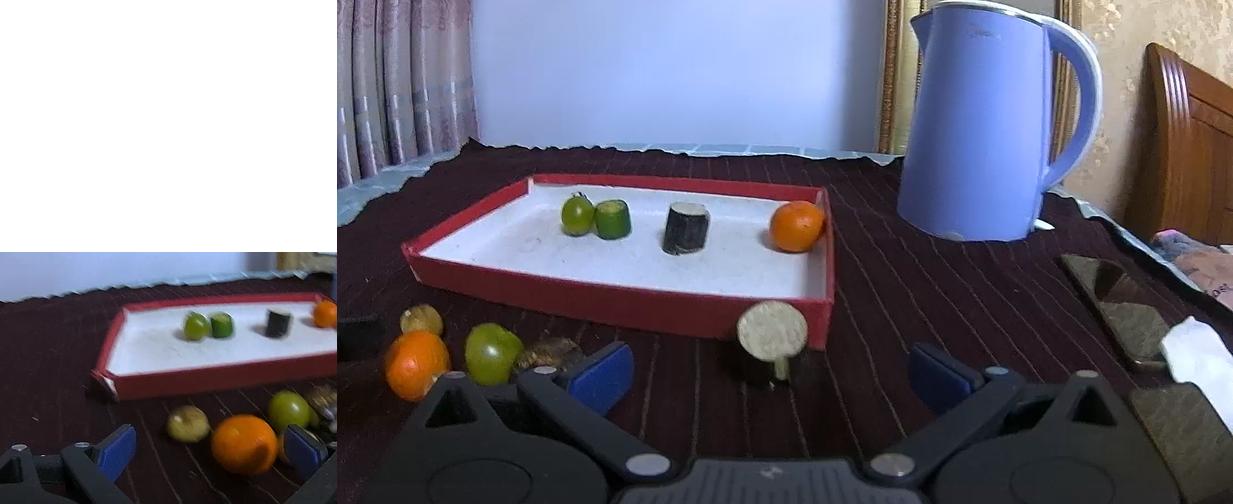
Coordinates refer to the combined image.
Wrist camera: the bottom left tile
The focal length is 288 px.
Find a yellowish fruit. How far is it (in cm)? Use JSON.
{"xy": [187, 423], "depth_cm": 20.8}
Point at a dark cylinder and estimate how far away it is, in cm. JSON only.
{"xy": [277, 324], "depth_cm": 35.9}
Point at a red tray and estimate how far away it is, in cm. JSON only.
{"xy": [236, 372], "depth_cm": 26.0}
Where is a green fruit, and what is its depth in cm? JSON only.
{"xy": [289, 410], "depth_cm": 20.9}
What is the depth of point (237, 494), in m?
0.17
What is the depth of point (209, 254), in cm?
92.9
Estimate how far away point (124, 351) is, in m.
0.34
